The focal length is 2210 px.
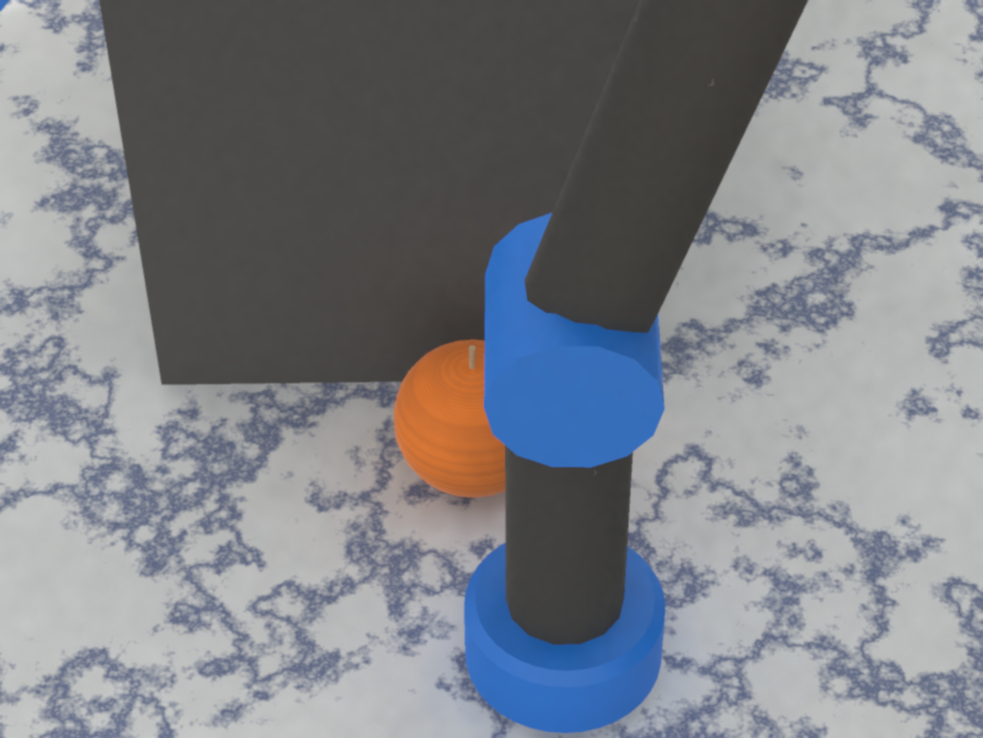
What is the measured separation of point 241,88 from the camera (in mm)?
791

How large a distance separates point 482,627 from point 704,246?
25.3 centimetres

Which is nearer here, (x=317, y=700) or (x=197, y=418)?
(x=317, y=700)

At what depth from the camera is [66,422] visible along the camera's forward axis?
0.885 metres

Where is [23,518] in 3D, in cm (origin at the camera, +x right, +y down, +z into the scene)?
(-18.0, 5.7, 85.0)

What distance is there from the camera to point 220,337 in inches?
34.67

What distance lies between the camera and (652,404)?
664 millimetres

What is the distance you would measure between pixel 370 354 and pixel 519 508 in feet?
0.596

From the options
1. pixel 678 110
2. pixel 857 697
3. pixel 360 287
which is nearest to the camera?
pixel 678 110

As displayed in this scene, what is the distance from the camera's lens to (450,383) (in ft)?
2.700

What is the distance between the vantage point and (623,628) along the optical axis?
768 mm

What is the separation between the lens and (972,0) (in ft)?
3.534

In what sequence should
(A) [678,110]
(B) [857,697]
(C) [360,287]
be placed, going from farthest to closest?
1. (C) [360,287]
2. (B) [857,697]
3. (A) [678,110]

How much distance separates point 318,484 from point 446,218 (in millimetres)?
116

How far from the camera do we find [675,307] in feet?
3.048

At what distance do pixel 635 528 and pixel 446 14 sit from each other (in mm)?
211

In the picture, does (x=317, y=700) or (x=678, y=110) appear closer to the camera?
(x=678, y=110)

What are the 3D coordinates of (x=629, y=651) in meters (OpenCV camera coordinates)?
(0.047, 0.097, 0.762)

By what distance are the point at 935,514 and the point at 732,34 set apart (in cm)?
32.7

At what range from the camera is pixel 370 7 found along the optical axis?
76.6cm

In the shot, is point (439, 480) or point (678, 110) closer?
point (678, 110)

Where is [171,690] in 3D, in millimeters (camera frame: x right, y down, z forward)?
(-115, 115, 794)

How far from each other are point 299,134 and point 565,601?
198 mm
